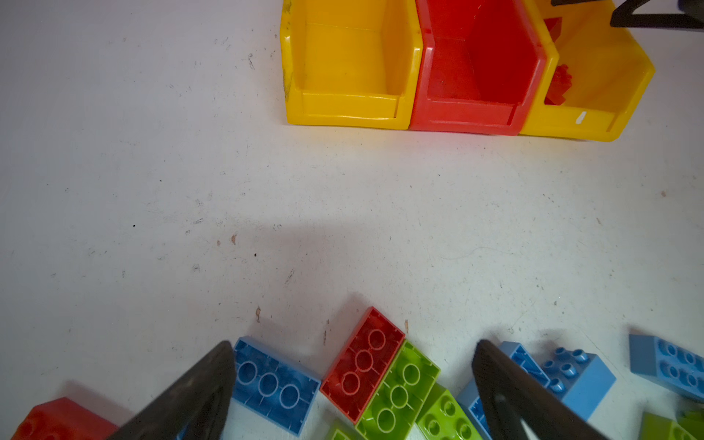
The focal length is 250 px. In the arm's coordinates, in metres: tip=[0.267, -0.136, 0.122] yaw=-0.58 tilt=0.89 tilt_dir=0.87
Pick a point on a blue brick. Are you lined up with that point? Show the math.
Blue brick: at (583, 379)
Going straight down, the gripper lands at: (331, 345)
Gap right in the picture ≈ 0.185 m
Gap up in the picture ≈ -0.023 m
Picture right, in the arm's axes = (cos(yaw), sin(yaw)) = (cos(-0.58), sin(-0.58)) = (0.836, -0.548)
Picture up, in the arm's axes = (-sin(yaw), cos(yaw)) = (0.548, 0.836)
Move = gap right × picture right + gap up × picture up = 0.185 × (0.836, -0.548) + (-0.023) × (0.548, 0.836) = (0.142, -0.121) m
Target = tip + move = (0.267, -0.136) + (0.142, -0.121) = (0.409, -0.257) m
Length of the move = √(0.142² + (-0.121)²) = 0.187 m
Lined up (within 0.02 m)? 0.187 ≥ 0.02, so no
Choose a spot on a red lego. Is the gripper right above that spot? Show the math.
Red lego: at (360, 365)
Going straight down, the gripper lands at: (331, 345)
Gap right in the picture ≈ 0.020 m
Gap up in the picture ≈ -0.013 m
Picture right, in the arm's axes = (cos(yaw), sin(yaw)) = (cos(-0.58), sin(-0.58)) = (0.836, -0.548)
Picture up, in the arm's axes = (-sin(yaw), cos(yaw)) = (0.548, 0.836)
Move = gap right × picture right + gap up × picture up = 0.020 × (0.836, -0.548) + (-0.013) × (0.548, 0.836) = (0.010, -0.022) m
Target = tip + move = (0.267, -0.136) + (0.010, -0.022) = (0.277, -0.158) m
Length of the move = √(0.010² + (-0.022)²) = 0.024 m
Lined up (within 0.02 m)? 0.024 ≥ 0.02, so no
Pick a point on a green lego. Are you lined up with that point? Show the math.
Green lego: at (389, 414)
Going straight down, the gripper lands at: (331, 345)
Gap right in the picture ≈ 0.041 m
Gap up in the picture ≈ -0.041 m
Picture right, in the arm's axes = (cos(yaw), sin(yaw)) = (cos(-0.58), sin(-0.58)) = (0.836, -0.548)
Picture up, in the arm's axes = (-sin(yaw), cos(yaw)) = (0.548, 0.836)
Move = gap right × picture right + gap up × picture up = 0.041 × (0.836, -0.548) + (-0.041) × (0.548, 0.836) = (0.012, -0.057) m
Target = tip + move = (0.267, -0.136) + (0.012, -0.057) = (0.279, -0.193) m
Length of the move = √(0.012² + (-0.057)²) = 0.058 m
Lined up (within 0.02 m)? 0.058 ≥ 0.02, so no
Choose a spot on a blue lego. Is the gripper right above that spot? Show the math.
Blue lego: at (275, 388)
Going straight down, the gripper lands at: (331, 345)
Gap right in the picture ≈ -0.038 m
Gap up in the picture ≈ -0.024 m
Picture right, in the arm's axes = (cos(yaw), sin(yaw)) = (cos(-0.58), sin(-0.58)) = (0.836, -0.548)
Picture up, in the arm's axes = (-sin(yaw), cos(yaw)) = (0.548, 0.836)
Move = gap right × picture right + gap up × picture up = -0.038 × (0.836, -0.548) + (-0.024) × (0.548, 0.836) = (-0.045, 0.001) m
Target = tip + move = (0.267, -0.136) + (-0.045, 0.001) = (0.222, -0.135) m
Length of the move = √((-0.045)² + 0.001²) = 0.045 m
Lined up (within 0.02 m)? 0.045 ≥ 0.02, so no
